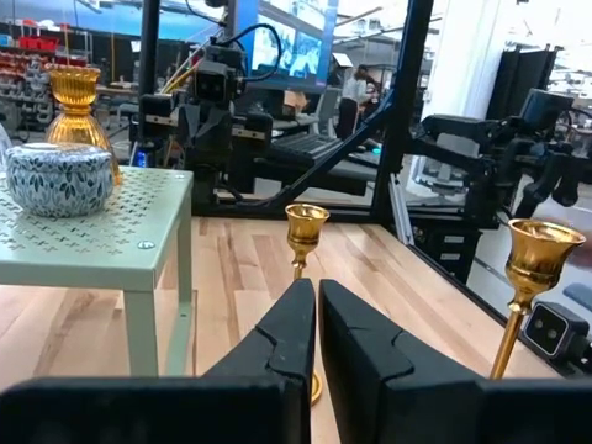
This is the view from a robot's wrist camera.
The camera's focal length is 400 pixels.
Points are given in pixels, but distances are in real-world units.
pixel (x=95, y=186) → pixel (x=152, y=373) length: 12.4cm
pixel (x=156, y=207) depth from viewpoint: 27.7cm
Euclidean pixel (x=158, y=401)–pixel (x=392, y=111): 81.5cm
